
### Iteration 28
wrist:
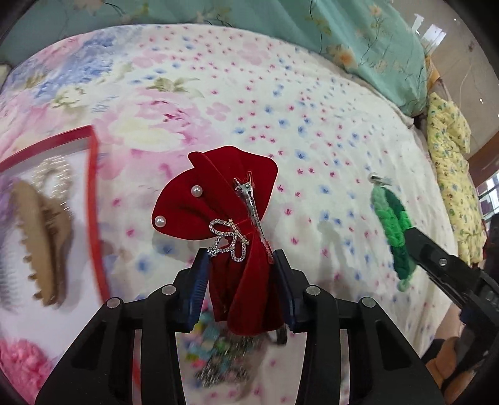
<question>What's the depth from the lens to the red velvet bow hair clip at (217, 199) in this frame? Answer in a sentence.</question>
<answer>From the lens, the red velvet bow hair clip at (217, 199) is about 11.7 cm away.</answer>
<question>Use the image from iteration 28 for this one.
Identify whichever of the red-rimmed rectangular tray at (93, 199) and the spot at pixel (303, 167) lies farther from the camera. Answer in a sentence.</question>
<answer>Comparing the spot at pixel (303, 167) and the red-rimmed rectangular tray at (93, 199), the more distant object is the spot at pixel (303, 167).</answer>
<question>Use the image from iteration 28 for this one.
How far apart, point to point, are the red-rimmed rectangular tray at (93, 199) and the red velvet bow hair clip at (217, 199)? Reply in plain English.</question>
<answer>Straight-line distance, the red-rimmed rectangular tray at (93, 199) to the red velvet bow hair clip at (217, 199): 11.1 cm.</answer>

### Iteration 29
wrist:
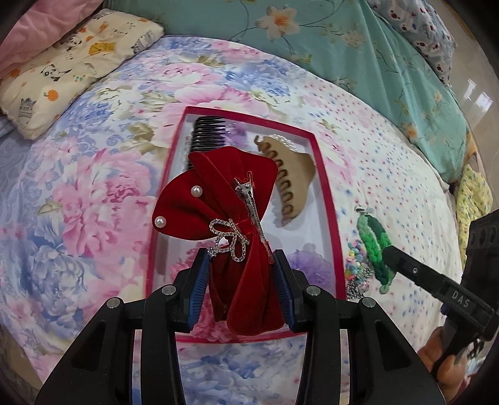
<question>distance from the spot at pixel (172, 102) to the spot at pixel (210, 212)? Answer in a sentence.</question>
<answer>As the crow flies, the spot at pixel (172, 102) to the spot at pixel (210, 212) is 26.4 cm.</answer>
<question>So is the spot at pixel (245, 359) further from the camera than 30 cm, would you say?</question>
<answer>Nope</answer>
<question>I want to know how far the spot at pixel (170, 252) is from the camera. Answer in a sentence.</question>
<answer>Relative to the camera, the spot at pixel (170, 252) sits at a depth of 18.4 cm.</answer>
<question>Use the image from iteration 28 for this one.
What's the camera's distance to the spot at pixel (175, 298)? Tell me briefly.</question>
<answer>The depth of the spot at pixel (175, 298) is 7.4 cm.</answer>
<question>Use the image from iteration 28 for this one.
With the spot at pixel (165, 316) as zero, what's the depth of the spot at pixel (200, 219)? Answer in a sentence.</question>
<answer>Relative to the spot at pixel (165, 316), the spot at pixel (200, 219) is further back by 5.3 cm.</answer>
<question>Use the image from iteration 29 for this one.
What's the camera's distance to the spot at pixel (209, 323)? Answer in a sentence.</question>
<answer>Relative to the camera, the spot at pixel (209, 323) sits at a depth of 14.8 cm.</answer>
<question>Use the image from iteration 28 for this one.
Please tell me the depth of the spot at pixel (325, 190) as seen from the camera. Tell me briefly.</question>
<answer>The depth of the spot at pixel (325, 190) is 20.7 cm.</answer>
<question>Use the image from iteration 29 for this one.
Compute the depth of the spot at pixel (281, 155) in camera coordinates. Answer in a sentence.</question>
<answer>The camera is separated from the spot at pixel (281, 155) by 24.0 cm.</answer>
